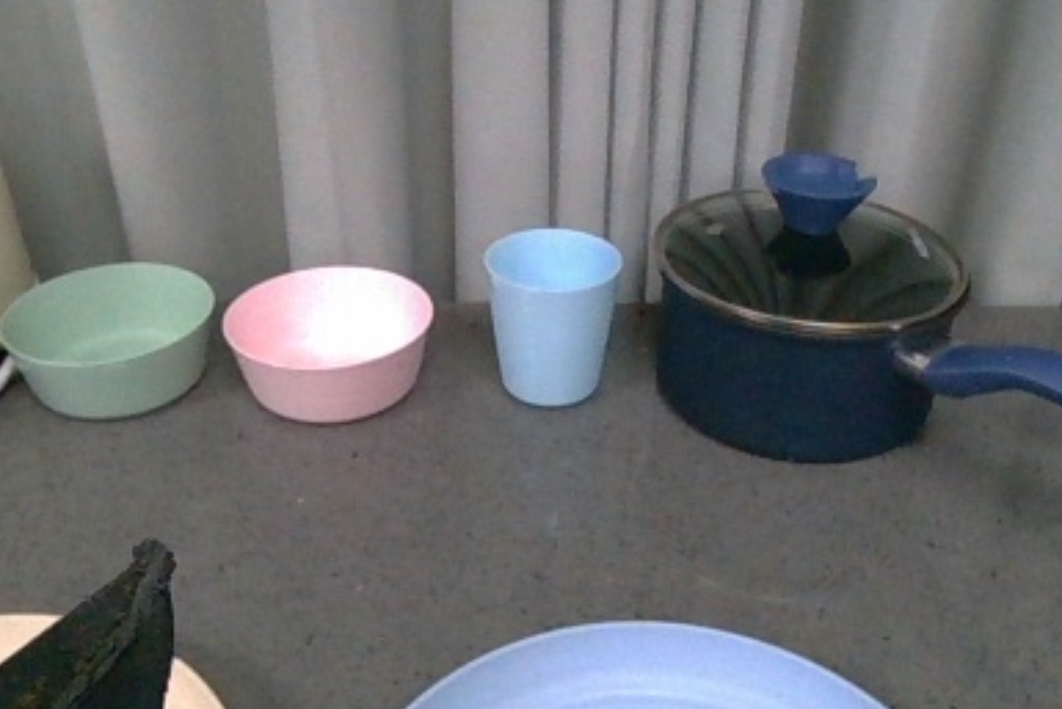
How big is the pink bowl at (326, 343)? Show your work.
Actual span ≈ 11.1 cm
Edge pixels: (230, 346), (423, 346)
Apparent span = 423 - 230 = 193 px
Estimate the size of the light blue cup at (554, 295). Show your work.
Actual span ≈ 10.2 cm
Edge pixels: (554, 230), (554, 404)
Apparent span = 404 - 230 = 174 px
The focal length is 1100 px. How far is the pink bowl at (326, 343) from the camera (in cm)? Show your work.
Depth = focal length * actual span / apparent span = 1100 * 11.1 / 193 = 63.3 cm
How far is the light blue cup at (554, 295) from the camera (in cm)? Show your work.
Depth = focal length * actual span / apparent span = 1100 * 10.2 / 174 = 64.5 cm
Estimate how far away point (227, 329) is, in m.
0.605
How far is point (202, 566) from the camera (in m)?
0.502
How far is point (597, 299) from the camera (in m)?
0.581
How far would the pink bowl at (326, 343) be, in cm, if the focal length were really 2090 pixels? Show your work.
Depth = focal length * actual span / apparent span = 2090 * 11.1 / 193 = 120.2 cm
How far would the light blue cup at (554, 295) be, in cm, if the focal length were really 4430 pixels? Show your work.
Depth = focal length * actual span / apparent span = 4430 * 10.2 / 174 = 259.7 cm
